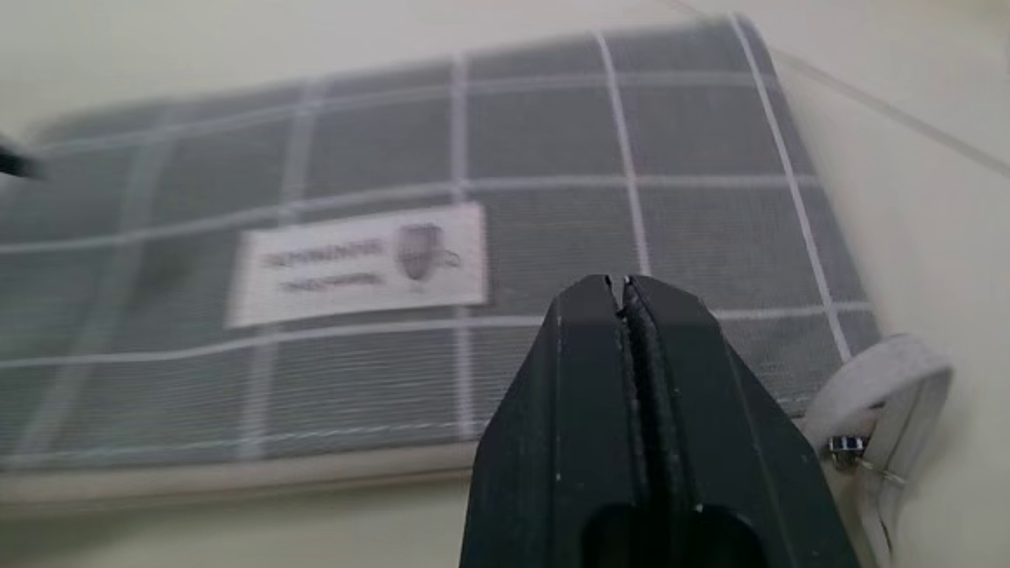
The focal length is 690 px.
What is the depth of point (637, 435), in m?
0.065
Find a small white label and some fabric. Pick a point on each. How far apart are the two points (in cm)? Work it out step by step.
Small white label: at (419, 259), depth ~ 16.6 cm
Fabric: at (644, 151), depth ~ 17.0 cm
Offset in the image plane ~ 6.1 cm
Depth offset = 17.0 - 16.6 = 0.4 cm
Total distance = sqrt(offset in the image plane**2 + depth offset**2) = sqrt(6.1**2 + 0.4**2) = 6.1 cm
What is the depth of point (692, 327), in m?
0.076
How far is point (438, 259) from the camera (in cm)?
16.6
